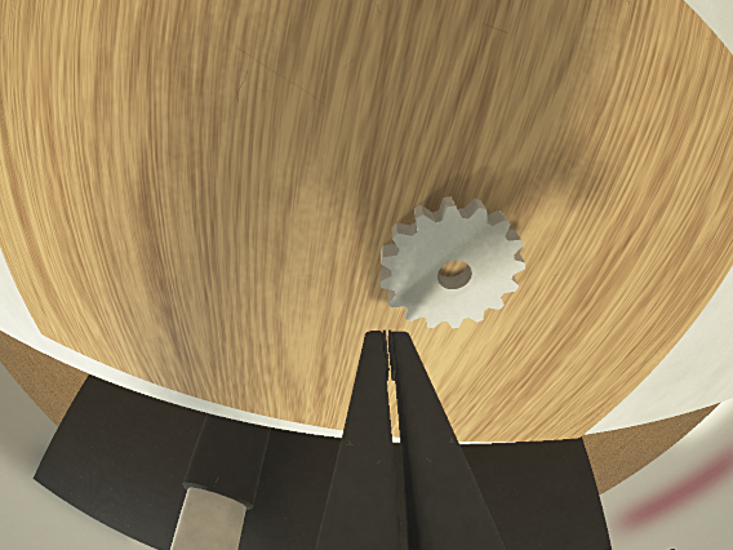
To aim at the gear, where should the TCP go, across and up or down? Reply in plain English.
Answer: Before approaching the gear, the arm must first move 17 millimeters right and 34 millimeters up.
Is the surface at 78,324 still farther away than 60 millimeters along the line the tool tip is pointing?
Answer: No.
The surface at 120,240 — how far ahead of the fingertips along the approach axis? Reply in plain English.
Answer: Along the gripper's pointing direction, the surface at 120,240 lies ahead of the fingertips by 15 millimeters.
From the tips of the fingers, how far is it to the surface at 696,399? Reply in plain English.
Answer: The gap between the jaw tips and the surface at 696,399 is about 371 millimeters.
